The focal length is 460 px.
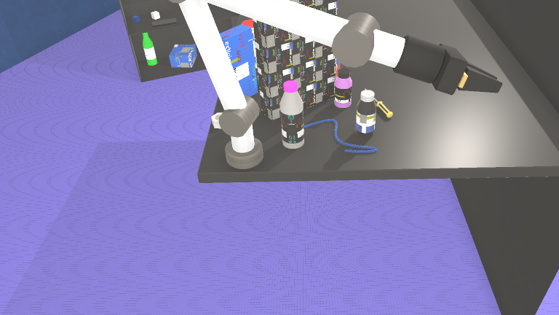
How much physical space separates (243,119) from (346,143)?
26.1cm

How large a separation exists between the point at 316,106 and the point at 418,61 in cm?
50.2

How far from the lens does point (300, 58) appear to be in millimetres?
1069

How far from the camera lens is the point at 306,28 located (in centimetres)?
71.3

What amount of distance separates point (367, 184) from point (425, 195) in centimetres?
24.2

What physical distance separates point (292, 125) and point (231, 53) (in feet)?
0.842

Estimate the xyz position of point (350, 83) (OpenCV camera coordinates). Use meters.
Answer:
(0.175, -0.183, 1.121)

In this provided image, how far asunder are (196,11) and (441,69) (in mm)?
430

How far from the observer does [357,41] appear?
67.4 cm

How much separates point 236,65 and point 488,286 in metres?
1.133

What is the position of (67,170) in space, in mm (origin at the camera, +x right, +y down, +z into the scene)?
(-980, 58, 2157)

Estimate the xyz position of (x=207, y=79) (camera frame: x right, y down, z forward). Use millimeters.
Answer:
(-433, -469, 2746)

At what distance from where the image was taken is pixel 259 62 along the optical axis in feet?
3.482

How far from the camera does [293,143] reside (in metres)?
1.031

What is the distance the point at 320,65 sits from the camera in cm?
111.3

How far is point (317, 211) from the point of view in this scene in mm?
1859

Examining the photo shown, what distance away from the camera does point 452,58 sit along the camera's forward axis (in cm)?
65.7

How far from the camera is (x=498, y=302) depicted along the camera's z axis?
1478 mm
